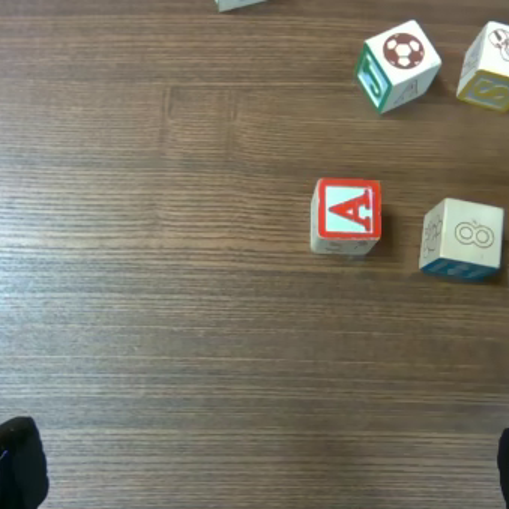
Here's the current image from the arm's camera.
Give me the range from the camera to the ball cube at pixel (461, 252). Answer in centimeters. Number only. 22.5
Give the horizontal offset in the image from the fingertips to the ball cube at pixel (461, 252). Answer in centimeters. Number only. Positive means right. +8.4
